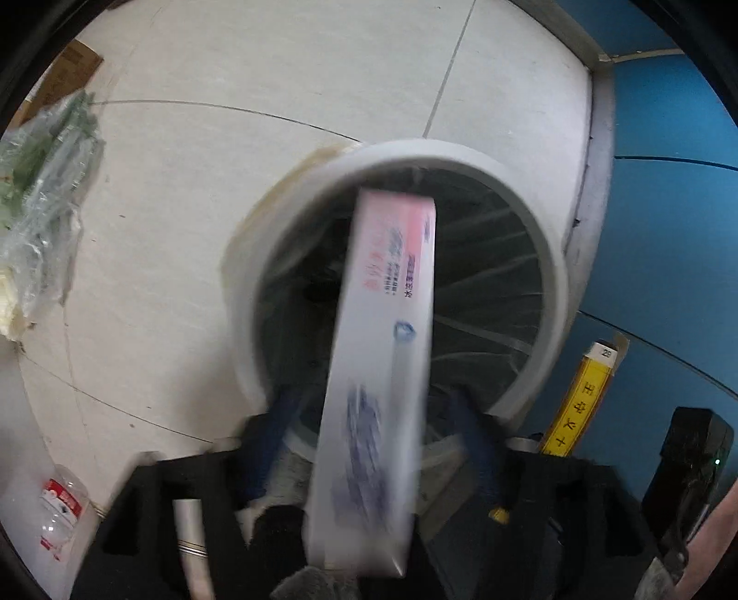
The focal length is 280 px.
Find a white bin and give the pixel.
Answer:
(548, 258)

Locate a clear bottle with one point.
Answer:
(60, 513)

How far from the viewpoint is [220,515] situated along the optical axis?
47mm

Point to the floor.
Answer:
(230, 69)
